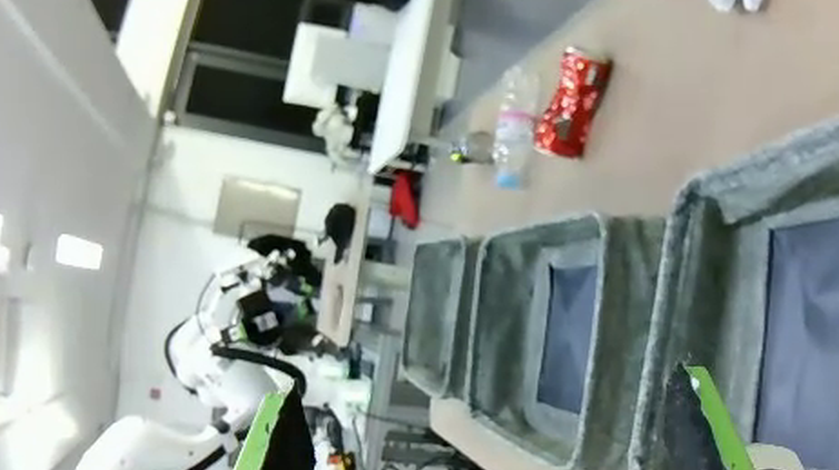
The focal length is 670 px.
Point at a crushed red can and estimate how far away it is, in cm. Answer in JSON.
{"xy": [563, 127], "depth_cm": 74.3}
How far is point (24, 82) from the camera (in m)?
2.809
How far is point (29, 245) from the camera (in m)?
3.176
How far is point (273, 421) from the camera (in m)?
0.122
